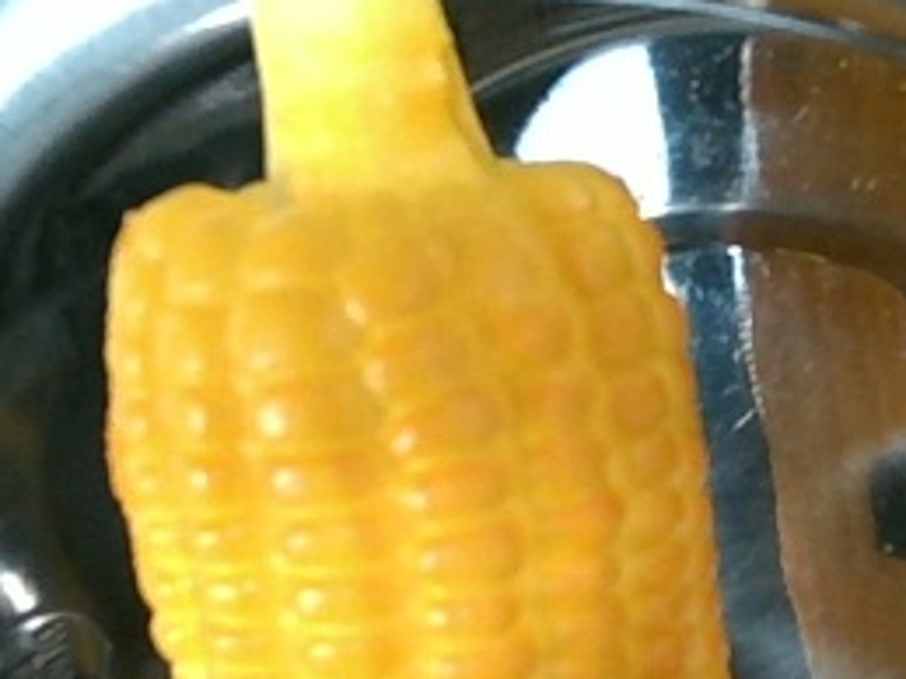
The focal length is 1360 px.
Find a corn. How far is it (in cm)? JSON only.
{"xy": [407, 442], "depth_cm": 9.2}
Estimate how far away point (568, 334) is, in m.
0.10
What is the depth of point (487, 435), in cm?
9.3
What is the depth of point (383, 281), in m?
0.09
